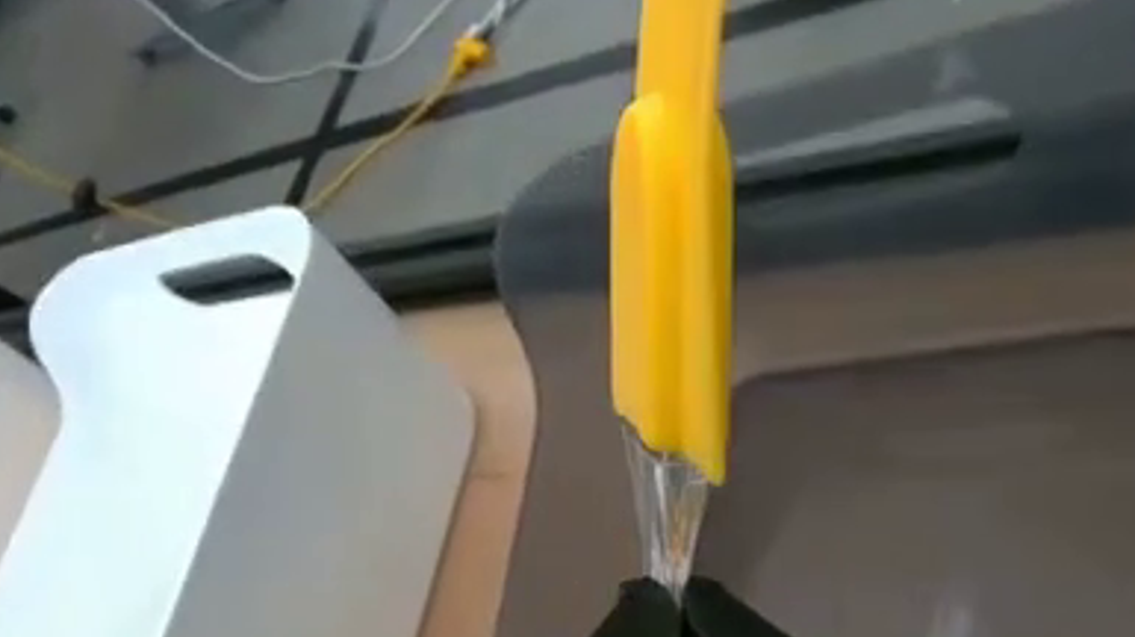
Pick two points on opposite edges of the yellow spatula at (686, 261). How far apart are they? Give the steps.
Physical size ≈ 1.4 cm
Endpoints: (610, 261), (731, 262)
Apparent size = √((731 - 610)² + (262 - 261)²) = 121 px
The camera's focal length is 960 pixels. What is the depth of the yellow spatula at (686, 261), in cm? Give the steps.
Depth = focal length · physical size / apparent size = 960 · 1.4 / 121 = 11.1 cm
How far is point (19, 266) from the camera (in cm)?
295.6
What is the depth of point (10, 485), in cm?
34.8
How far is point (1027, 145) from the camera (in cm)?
17.0
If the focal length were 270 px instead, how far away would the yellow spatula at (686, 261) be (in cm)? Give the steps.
Depth = focal length · physical size / apparent size = 270 · 1.4 / 121 = 3.1 cm
